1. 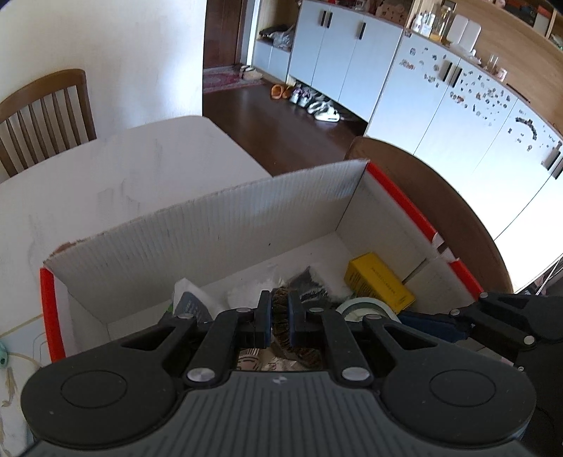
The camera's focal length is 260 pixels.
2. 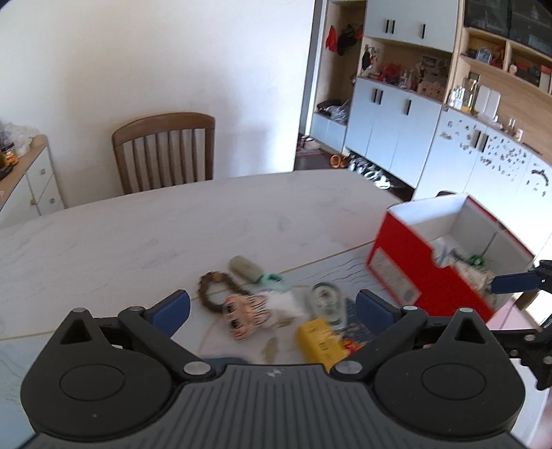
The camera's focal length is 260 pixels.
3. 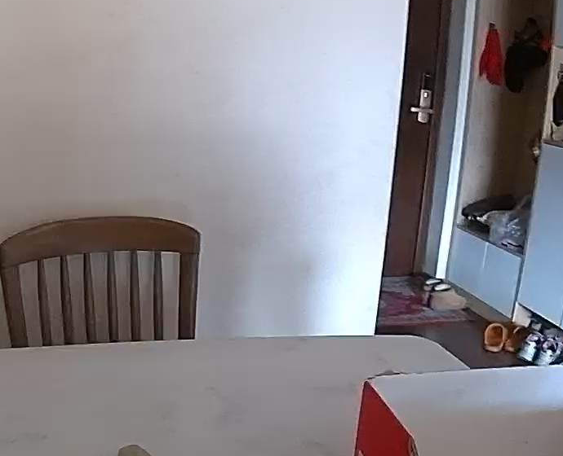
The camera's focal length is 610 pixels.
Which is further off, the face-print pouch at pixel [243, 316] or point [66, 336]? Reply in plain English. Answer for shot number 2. Of the face-print pouch at pixel [243, 316] and point [66, 336], the camera is farther from the face-print pouch at pixel [243, 316].
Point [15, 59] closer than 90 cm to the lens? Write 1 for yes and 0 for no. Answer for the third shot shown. 0
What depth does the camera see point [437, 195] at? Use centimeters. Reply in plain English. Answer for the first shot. The z-distance from the camera to point [437, 195] is 38.9 cm.
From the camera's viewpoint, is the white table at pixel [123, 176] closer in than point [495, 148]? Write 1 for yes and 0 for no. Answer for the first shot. 1
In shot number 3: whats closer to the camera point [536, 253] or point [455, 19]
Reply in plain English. Between point [536, 253] and point [455, 19], the lens is nearest to point [536, 253].
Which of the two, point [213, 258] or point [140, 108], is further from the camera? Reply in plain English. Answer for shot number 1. Comparing point [213, 258] with point [140, 108], the object at greater depth is point [140, 108].
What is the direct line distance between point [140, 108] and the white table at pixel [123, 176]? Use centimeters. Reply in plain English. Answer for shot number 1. The real-world distance between point [140, 108] and the white table at pixel [123, 176] is approximately 87.6 cm.
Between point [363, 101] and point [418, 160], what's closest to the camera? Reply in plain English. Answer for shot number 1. When point [363, 101] and point [418, 160] are compared by distance to the camera, the closer is point [418, 160].
